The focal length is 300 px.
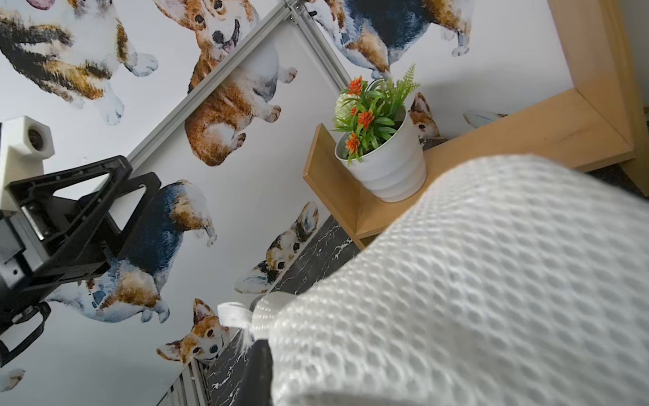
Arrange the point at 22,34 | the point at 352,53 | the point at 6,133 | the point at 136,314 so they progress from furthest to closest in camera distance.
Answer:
the point at 352,53 > the point at 136,314 > the point at 22,34 > the point at 6,133

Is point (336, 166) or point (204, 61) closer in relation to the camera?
point (336, 166)

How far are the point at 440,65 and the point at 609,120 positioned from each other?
10.59 inches

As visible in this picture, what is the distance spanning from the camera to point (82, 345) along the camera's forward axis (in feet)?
1.901

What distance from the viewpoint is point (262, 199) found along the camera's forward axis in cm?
74.1

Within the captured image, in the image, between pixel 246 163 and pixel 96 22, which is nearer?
pixel 96 22

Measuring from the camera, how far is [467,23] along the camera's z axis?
51.2cm

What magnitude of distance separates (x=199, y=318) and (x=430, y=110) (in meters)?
0.702

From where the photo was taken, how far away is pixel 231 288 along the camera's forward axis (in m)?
0.739

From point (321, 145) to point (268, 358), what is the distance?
1.557 ft

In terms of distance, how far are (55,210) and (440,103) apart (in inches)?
26.83

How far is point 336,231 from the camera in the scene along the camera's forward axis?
712 mm

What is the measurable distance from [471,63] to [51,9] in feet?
2.478

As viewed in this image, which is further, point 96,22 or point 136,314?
point 136,314

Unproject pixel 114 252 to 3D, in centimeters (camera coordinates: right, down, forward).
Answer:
(-20.5, 4.5, 26.8)

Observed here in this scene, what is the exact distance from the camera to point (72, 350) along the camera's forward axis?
57.1 centimetres

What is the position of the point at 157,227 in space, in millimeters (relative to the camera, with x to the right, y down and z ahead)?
(-369, 51, 618)

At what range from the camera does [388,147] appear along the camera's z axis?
458mm

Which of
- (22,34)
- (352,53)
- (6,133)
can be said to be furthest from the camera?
(352,53)

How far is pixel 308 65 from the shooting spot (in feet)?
2.440

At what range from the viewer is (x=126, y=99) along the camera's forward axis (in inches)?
21.23

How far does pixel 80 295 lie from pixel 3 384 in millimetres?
199

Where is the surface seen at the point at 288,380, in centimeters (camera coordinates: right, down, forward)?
(-1.0, 4.1, 7.8)
